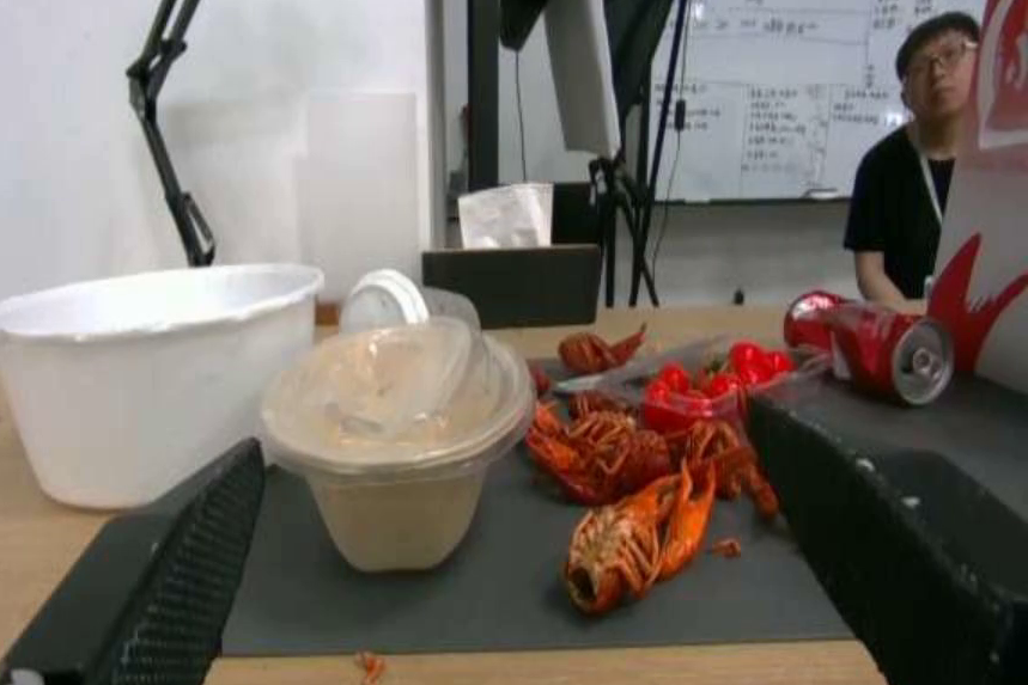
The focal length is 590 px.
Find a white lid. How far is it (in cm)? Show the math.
Location: (383, 298)
Edge pixels: (343, 303), (421, 293)
Size in the image = √((421 − 343)² + (303 − 293)²) = 79 px
Real size ≈ 6.6 cm
Distance = focal length × real size / size in the image = 590 × 6.6 / 79 = 49.3 cm
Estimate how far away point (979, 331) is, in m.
0.52
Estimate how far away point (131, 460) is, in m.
0.34
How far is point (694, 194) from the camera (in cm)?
238.6
